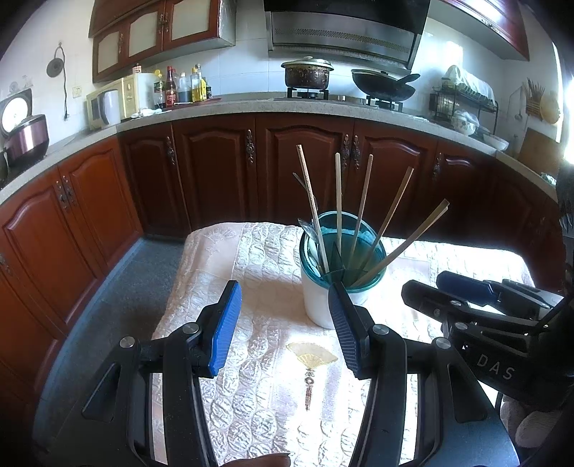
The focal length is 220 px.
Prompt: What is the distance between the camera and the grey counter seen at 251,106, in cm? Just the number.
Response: 76.0

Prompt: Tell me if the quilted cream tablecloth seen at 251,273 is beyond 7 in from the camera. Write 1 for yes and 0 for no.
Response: 1

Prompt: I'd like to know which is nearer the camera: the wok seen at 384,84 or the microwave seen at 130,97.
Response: wok

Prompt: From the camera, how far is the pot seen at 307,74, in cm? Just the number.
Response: 80.0

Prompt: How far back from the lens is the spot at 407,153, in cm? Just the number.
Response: 79.7

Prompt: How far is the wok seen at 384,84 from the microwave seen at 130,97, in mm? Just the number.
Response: 1389

